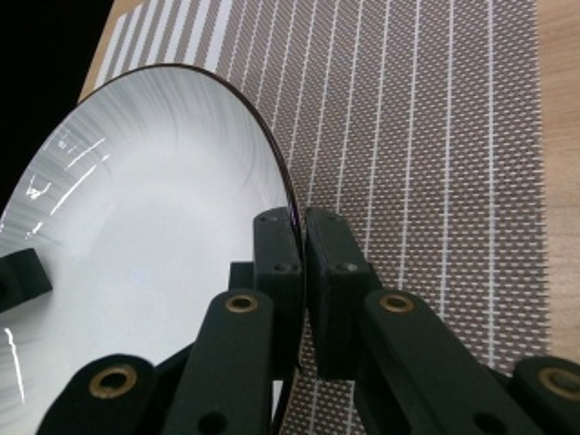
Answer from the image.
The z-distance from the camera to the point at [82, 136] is 182 mm.
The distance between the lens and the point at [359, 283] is 75 mm.
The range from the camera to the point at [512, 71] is 131 mm.
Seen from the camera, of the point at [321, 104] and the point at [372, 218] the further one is the point at [321, 104].
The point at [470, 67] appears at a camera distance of 140 mm.
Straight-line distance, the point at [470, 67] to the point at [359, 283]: 104 mm.
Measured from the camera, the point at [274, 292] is 75 mm away.
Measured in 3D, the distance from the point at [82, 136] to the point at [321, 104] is 114 mm.
